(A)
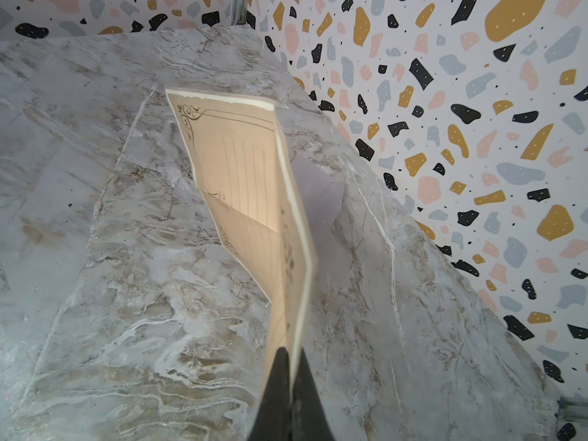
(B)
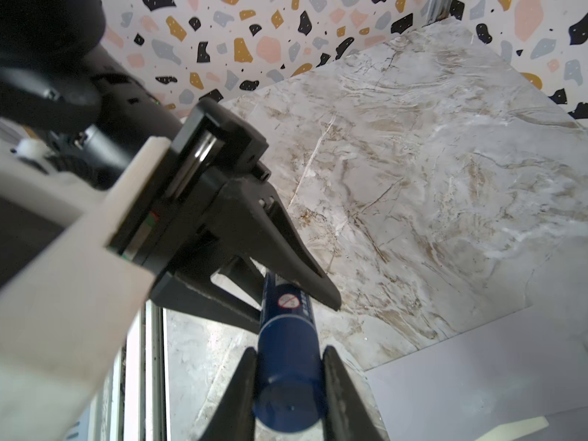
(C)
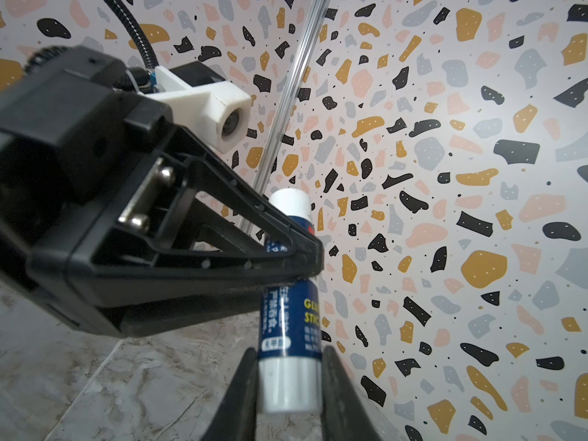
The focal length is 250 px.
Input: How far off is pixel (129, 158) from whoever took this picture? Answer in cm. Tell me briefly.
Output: Maybe 8.7 cm.
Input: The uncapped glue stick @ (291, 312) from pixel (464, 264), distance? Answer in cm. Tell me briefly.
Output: About 47.0 cm apart.
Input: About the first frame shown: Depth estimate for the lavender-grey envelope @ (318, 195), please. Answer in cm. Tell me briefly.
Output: Estimated at 51.9 cm.
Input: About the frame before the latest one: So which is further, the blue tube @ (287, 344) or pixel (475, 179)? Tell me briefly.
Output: The more distant is pixel (475, 179).
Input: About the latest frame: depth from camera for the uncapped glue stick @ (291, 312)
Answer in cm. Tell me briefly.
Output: About 9.4 cm.
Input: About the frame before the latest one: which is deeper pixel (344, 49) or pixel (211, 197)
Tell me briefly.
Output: It would be pixel (344, 49).
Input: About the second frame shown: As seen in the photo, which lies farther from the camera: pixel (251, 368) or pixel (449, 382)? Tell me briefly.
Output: The more distant is pixel (449, 382).
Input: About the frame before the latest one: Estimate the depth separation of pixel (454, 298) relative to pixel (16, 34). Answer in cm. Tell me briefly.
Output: 23.9 cm, approximately.
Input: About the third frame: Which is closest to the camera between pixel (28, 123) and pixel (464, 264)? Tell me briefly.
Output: It looks like pixel (28, 123) is nearer.
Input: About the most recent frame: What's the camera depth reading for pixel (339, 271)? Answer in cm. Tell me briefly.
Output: Estimated at 61.0 cm.
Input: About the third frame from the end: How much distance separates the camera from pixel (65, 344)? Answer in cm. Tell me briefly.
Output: 28.4 cm.
